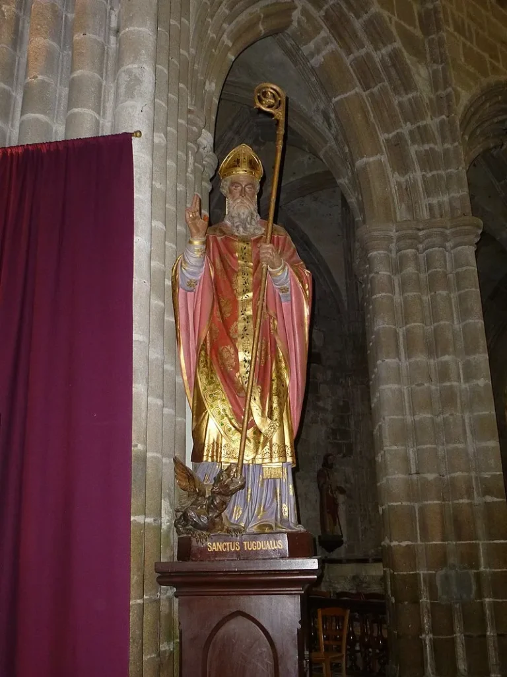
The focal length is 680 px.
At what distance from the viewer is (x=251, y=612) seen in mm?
3365

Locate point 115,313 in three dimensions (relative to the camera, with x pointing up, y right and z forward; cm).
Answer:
(14, -75, 373)

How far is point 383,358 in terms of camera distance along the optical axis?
7.27m

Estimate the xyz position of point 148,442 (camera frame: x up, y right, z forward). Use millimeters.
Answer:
(-590, -593, 3873)

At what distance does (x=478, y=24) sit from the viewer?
8.95 m

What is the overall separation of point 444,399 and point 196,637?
14.2 ft

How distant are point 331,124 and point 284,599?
6.63 meters

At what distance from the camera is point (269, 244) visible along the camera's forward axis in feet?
12.8

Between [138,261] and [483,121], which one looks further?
[483,121]

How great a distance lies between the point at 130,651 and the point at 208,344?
1.66m

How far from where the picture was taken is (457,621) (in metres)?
6.36

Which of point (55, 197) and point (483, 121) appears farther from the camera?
point (483, 121)

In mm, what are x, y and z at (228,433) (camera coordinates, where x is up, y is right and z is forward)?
(-526, -138, 3795)

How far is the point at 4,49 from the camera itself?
4.61 metres

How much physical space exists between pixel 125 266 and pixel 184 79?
6.11 feet

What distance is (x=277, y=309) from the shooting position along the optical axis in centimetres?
412

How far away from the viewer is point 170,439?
412 centimetres

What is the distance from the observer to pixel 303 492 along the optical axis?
13.3 m

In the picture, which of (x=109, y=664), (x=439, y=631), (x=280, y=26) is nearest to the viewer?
(x=109, y=664)

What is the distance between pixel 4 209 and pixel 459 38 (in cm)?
670

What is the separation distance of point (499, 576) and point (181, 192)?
4.53 m

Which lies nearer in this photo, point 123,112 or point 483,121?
point 123,112

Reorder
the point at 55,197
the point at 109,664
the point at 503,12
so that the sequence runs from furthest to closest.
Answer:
1. the point at 503,12
2. the point at 55,197
3. the point at 109,664
